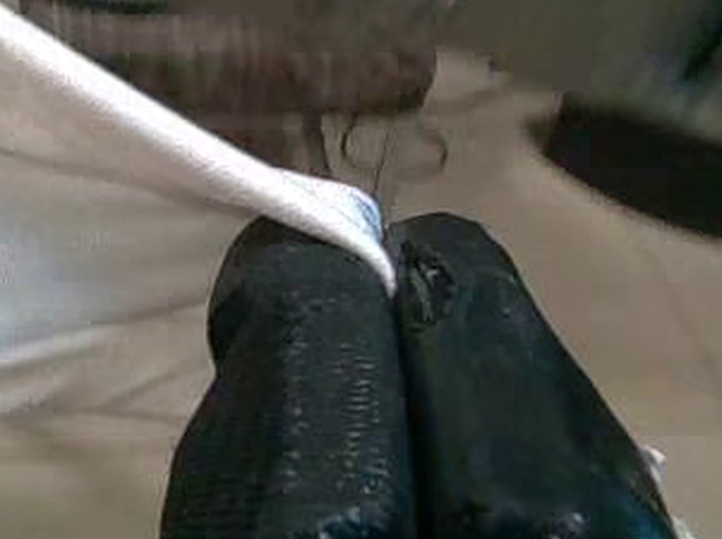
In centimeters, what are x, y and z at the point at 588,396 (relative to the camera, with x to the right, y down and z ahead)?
(1.6, 0.9, 7.0)

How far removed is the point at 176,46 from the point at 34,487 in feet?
1.363

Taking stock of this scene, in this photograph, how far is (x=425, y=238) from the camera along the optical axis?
0.283ft

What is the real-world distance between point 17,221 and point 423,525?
0.057 metres

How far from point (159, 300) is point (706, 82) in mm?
120

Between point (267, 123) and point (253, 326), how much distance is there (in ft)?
2.885

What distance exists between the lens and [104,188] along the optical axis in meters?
0.096

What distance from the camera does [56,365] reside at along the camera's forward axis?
4.00 inches

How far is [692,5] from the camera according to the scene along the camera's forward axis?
0.166 meters

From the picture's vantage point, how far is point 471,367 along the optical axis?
6.9 centimetres

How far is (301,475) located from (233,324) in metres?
0.020

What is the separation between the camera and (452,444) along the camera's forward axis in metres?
0.065

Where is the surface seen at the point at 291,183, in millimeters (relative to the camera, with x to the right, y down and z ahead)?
(-6, -8, 88)

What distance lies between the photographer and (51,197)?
0.098 metres

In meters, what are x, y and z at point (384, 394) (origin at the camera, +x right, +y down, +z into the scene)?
(0.001, 0.008, 0.068)

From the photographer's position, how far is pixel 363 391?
0.067 metres

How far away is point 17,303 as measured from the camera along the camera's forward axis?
0.328ft
